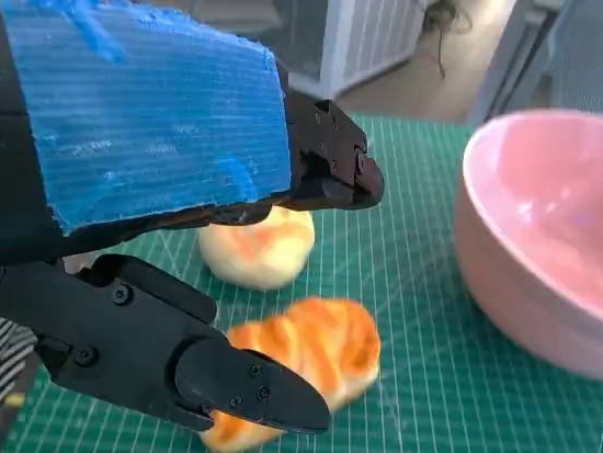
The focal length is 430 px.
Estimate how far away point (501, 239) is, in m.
0.214
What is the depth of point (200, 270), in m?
0.310
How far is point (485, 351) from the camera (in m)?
0.285
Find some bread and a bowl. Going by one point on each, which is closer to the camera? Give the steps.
Bread: at (261, 257), depth ~ 27.7 cm
Bowl: at (552, 205), depth ~ 33.3 cm
Depths: 27.7 < 33.3
Closer to the camera: bread
